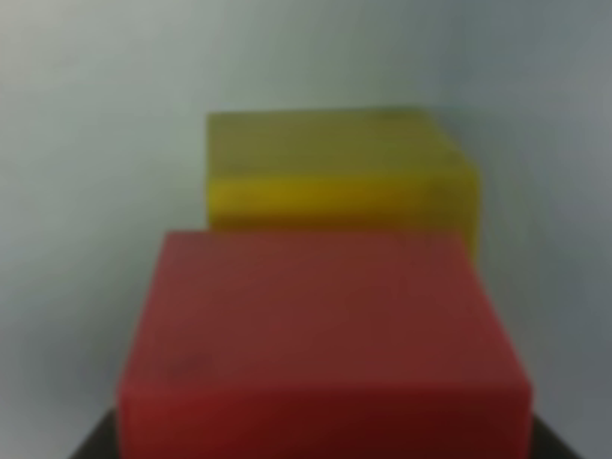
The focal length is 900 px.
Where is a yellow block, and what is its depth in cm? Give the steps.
Location: (337, 169)
Endpoints: (207, 160), (479, 183)
Size in the image = √((479 - 207)² + (183 - 160)²) = 273 px
True size ≈ 4.2 cm
Distance from the camera = focal length × true size / size in the image = 900 × 4.2 / 273 = 13.8 cm
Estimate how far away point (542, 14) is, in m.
0.167
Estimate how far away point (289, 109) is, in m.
0.169
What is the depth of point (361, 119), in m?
0.165
